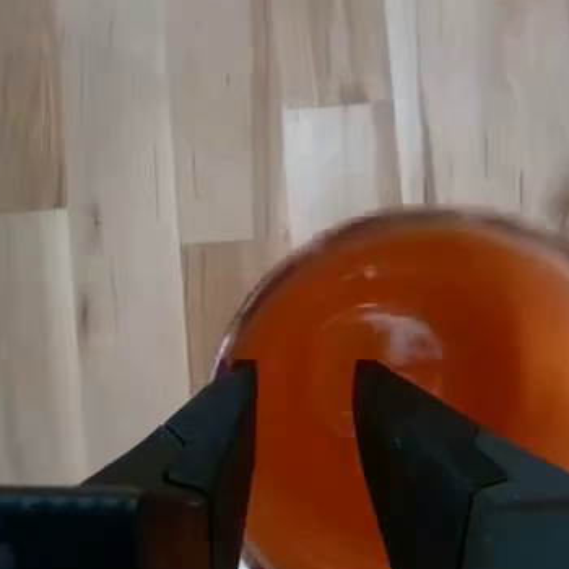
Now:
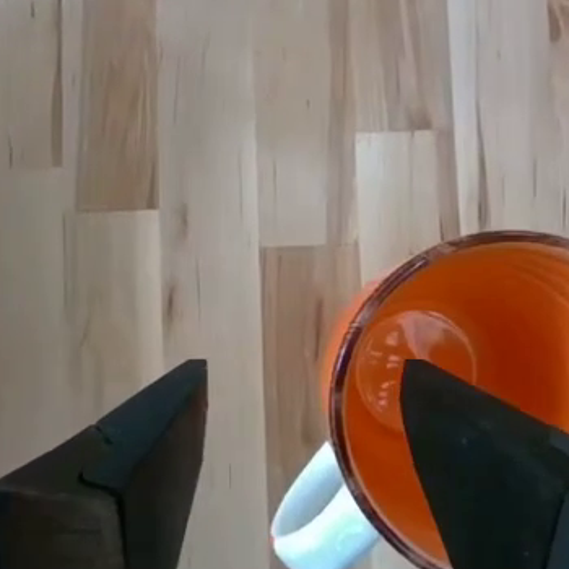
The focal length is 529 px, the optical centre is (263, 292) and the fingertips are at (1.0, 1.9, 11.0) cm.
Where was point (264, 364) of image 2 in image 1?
[190, 374]
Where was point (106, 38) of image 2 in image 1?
[1, 21]
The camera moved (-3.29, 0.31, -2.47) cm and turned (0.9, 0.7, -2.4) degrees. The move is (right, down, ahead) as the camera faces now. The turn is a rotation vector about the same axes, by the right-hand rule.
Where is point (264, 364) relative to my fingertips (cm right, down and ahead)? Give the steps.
In image 1: (190, 374)
Lens distortion: small
Corrected for the turn = (190, 374) rotated by (-0.9, -0.7, 2.4) degrees = (180, 379)
Shift in x = 180 − 264 = -84 px
Pixels from centre = 180 − 263 = -83 px
Depth = (focal length × move right − pixels from centre × move ahead) ÷ shift = (529 × (-3.29) − (-83) × (-2.47)) ÷ (-84) = (-1740.41 − 205.01) ÷ (-84) = -1945.42 ÷ (-84) = 23.2 cm
Right of the camera = (x − centre x) × depth ÷ focal length = (264 − 263) × 23.2 ÷ 529 = 0.0 cm
Down from the camera = (y − centre y) × depth ÷ focal length = (364 − 292) × 23.2 ÷ 529 = 3.2 cm
Offset = (right, down, depth) − fingertips = (0.0, 3.2, 23.2) − (1.0, 1.9, 11.0) = (-1.0, 1.3, 12.2) cm
If I closed now, would that point be between the fingertips? no
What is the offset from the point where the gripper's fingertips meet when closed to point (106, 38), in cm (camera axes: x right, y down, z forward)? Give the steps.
In image 1: (1, 21)
Lens distortion: small
Corrected for the turn = (1, 21) rotated by (-0.9, -0.7, 2.4) degrees = (6, 19)
Shift in x = 6 − 106 = -100 px
Pixels from centre = 6 − 263 = -257 px
Depth = (focal length × move right − pixels from centre × move ahead) ÷ shift = (529 × (-3.29) − (-257) × (-2.47)) ÷ (-100) = (-1740.41 − 634.79) ÷ (-100) = -2375.2 ÷ (-100) = 23.8 cm
Right of the camera ≈ -7.1 cm
Down from the camera ≈ -11.6 cm
Offset = (right, down, depth) − fingertips = (-7.1, -11.6, 23.8) − (1.0, 1.9, 11.0) = (-8.1, -13.5, 12.8) cm
If I closed now, would that point be between the fingertips? no
